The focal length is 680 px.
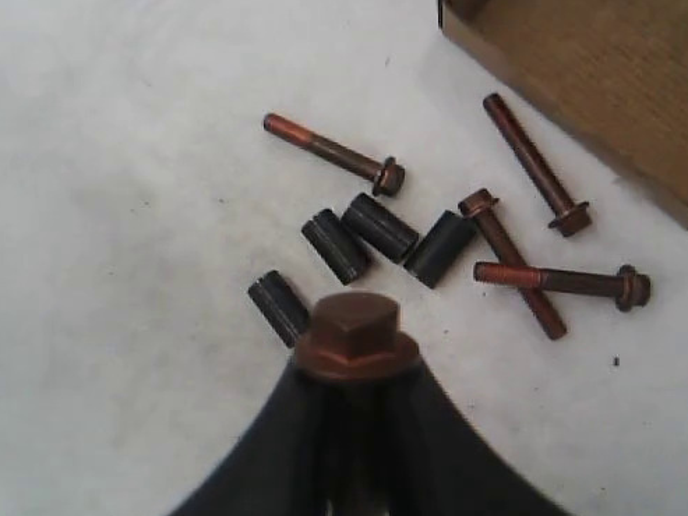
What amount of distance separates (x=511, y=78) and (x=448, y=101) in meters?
0.03

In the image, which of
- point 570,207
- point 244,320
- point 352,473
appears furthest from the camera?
point 244,320

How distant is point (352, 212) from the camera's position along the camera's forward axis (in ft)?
1.02

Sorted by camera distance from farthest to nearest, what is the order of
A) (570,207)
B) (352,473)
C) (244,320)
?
(244,320) > (570,207) > (352,473)

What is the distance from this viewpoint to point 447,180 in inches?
12.60

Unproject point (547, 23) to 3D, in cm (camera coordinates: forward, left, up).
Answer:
(31.1, -9.5, 10.9)

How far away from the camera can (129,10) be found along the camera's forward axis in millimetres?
345

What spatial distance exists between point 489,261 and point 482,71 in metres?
0.09

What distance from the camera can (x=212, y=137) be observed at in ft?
1.11

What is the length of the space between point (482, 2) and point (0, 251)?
0.27 meters

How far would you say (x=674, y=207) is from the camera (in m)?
0.29

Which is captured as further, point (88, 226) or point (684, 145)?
point (88, 226)

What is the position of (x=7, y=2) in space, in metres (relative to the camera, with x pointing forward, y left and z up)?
(0.356, 0.176, 0.134)

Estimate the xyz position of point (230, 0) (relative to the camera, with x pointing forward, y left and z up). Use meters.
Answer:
(0.337, 0.057, 0.129)

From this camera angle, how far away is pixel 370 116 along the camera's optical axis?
0.33 metres

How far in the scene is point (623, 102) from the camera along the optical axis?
0.31 metres

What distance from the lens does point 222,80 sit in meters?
0.34

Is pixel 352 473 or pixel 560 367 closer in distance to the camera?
pixel 352 473

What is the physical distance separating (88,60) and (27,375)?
0.529 ft

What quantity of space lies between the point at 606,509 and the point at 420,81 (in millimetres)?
209

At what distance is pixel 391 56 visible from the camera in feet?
1.06

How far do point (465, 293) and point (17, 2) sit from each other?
0.901 ft

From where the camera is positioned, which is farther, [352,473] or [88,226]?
[88,226]
